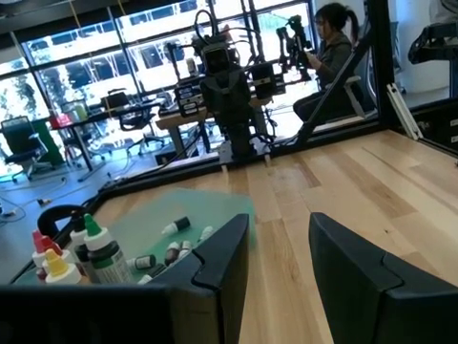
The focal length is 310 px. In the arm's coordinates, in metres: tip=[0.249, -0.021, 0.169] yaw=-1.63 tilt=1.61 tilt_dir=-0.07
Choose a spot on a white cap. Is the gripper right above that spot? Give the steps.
White cap: pixel (96, 242)
Going straight down, the gripper lands: below the picture
Error right in the picture: about -0.211 m
Error up in the picture: about 0.208 m
Picture right, in the arm's axes = (cos(yaw), sin(yaw)) = (cos(-1.63), sin(-1.63)) = (-0.059, -0.998)
Picture up, in the arm's axes = (-sin(yaw), cos(yaw)) = (0.998, -0.059)
Move = error right * picture right + error up * picture up = -0.211 * (-0.059, -0.998) + 0.208 * (0.998, -0.059) = (0.220, 0.198) m
Target = tip + move = (0.249, -0.021) + (0.220, 0.198) = (0.469, 0.177) m
Distance to move = sqrt(0.220^2 + 0.198^2) = 0.296 m
Lined up (within 0.02 m)? 0.296 >= 0.02, so no
